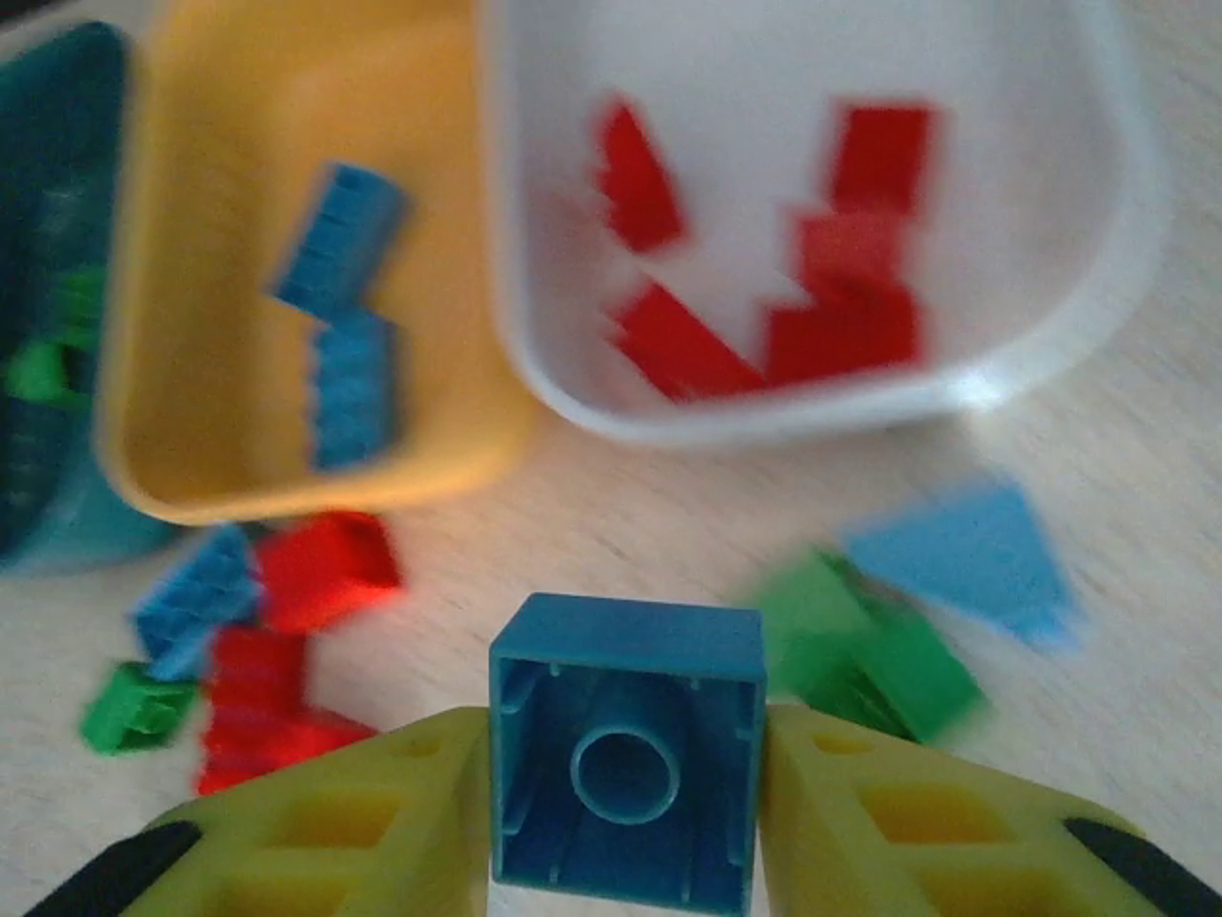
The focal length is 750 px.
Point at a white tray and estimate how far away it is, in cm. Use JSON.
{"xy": [1051, 214], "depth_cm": 23.1}
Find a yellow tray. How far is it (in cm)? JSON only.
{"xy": [264, 90], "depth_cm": 34.9}
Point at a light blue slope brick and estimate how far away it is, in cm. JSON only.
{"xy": [625, 702], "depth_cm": 8.6}
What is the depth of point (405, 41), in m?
0.337
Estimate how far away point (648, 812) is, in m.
0.085
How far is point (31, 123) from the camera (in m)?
0.372
